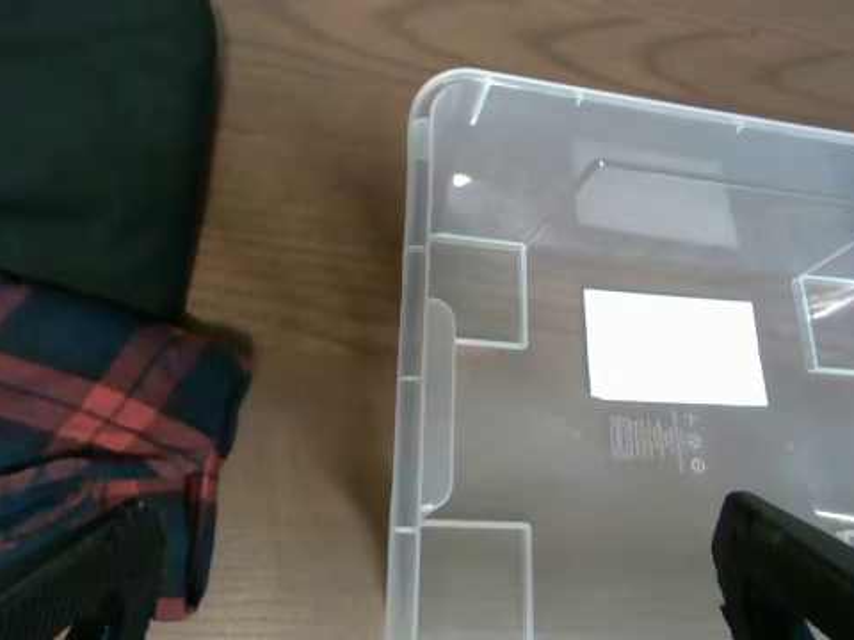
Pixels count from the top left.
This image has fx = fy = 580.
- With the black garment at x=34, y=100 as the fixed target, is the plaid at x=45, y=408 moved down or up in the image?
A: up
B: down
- A
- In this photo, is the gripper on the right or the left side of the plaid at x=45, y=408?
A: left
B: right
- B
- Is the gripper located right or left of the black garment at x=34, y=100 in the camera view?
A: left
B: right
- B
